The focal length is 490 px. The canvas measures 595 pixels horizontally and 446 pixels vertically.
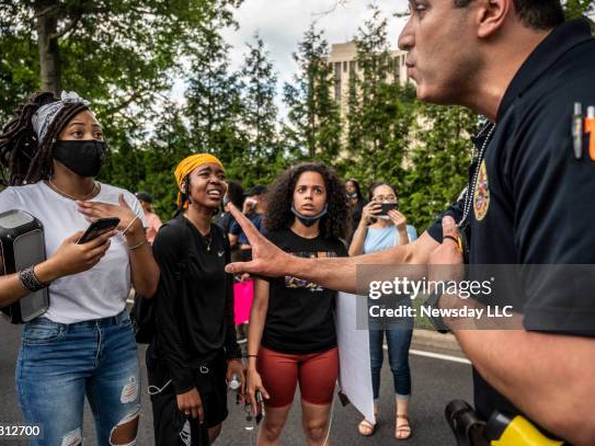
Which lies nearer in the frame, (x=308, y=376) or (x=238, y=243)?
(x=308, y=376)

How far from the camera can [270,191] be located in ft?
11.7

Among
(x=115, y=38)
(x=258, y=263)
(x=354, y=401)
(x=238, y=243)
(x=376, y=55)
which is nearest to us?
(x=258, y=263)

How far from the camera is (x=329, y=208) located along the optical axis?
11.3ft

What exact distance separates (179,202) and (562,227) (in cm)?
268

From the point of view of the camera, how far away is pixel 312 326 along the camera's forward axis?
3.03m

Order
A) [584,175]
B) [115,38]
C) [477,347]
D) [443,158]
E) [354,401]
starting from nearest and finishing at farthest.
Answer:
[584,175]
[477,347]
[354,401]
[443,158]
[115,38]

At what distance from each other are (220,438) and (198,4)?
37.9 ft

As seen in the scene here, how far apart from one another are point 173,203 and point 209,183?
1011 centimetres

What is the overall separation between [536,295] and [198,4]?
13400mm

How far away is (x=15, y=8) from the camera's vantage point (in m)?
11.2

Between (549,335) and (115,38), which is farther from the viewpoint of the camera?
(115,38)

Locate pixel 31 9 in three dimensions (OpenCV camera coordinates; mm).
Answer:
(-6071, -4871, 11245)

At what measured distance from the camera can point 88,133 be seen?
2399 millimetres

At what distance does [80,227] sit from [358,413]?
9.47 ft

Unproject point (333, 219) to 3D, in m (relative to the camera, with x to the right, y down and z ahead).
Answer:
(0.25, -0.02, 3.40)

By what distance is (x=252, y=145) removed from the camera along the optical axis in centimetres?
1142

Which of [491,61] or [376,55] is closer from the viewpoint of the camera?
[491,61]

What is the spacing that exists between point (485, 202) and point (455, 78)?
29 centimetres

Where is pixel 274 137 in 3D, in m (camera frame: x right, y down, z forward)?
(-0.52, -1.94, 11.19)

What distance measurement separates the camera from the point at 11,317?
211cm

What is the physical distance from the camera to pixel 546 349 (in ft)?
2.59

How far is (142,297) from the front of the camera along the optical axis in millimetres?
2620
